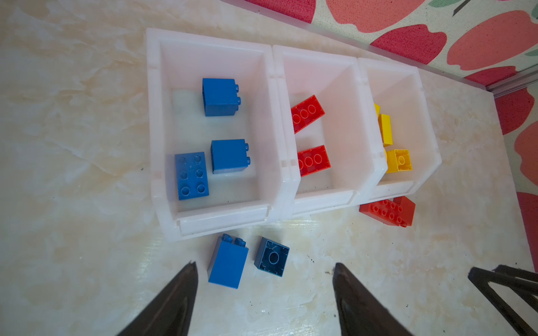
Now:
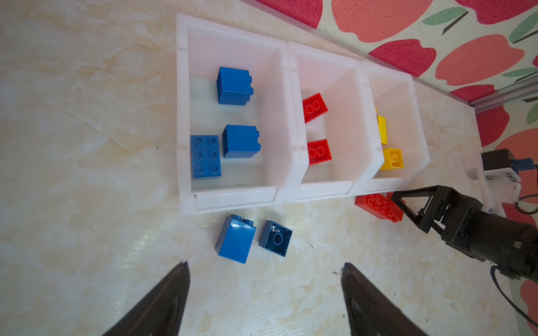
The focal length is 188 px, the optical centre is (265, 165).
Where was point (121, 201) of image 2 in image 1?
[106, 229]
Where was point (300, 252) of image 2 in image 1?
[300, 267]
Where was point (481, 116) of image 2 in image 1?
[501, 101]
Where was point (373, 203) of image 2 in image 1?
[379, 210]
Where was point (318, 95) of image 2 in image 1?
[313, 98]
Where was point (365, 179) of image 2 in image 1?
[368, 188]
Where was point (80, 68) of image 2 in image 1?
[58, 93]
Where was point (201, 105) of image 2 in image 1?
[187, 120]
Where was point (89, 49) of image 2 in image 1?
[66, 71]
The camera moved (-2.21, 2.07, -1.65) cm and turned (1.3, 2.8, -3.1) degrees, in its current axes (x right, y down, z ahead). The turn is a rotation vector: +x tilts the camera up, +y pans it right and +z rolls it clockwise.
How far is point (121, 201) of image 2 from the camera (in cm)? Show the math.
Same point in image 1: (106, 229)
Lens distortion: small
Corrected for the turn = (106, 229) rotated by (-1.3, -2.8, 3.1) degrees = (85, 227)
Shift in x = 85 - 121 = -36 px
Pixels from centre = 85 - 265 = -180 px
Depth = (focal length * move right - pixels from centre * move ahead) / shift = (188 * (-2.21) - (-180) * (-1.65)) / (-36) = (-415.48 - 297) / (-36) = -712.48 / (-36) = 19.8 cm
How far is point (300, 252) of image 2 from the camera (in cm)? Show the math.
Same point in image 1: (300, 267)
Lens distortion: small, but non-square pixels can throw off triangulation
Depth by eye ≈ 26.5 cm
